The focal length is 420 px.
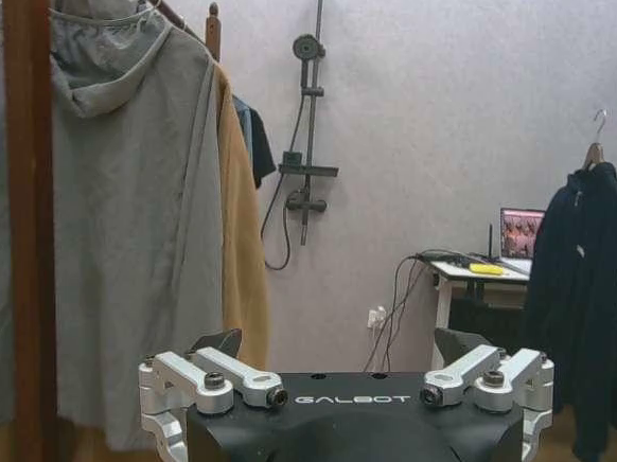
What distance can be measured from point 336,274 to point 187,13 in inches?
56.32

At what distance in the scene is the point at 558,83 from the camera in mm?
1984

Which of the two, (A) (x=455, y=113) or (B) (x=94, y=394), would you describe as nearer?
(B) (x=94, y=394)

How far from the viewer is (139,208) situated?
65.5cm

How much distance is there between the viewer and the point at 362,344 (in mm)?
2123

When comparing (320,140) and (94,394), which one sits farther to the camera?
(320,140)

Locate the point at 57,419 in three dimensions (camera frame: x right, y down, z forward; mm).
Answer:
(-413, 310, 685)

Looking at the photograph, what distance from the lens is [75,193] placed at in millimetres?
658

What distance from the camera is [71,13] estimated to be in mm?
616

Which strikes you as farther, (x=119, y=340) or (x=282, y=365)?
(x=282, y=365)

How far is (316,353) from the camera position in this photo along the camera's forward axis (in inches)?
83.96

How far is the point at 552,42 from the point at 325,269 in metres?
1.536

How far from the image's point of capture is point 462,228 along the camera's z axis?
2058 millimetres

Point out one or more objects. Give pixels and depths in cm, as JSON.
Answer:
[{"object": "garment", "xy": [576, 300], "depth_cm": 106.4}]

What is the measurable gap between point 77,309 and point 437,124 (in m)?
1.789

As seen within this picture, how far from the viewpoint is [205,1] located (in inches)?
78.01

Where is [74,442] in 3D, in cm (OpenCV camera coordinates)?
(-39.8, 36.1, 70.7)

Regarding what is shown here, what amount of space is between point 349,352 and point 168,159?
1.698 metres
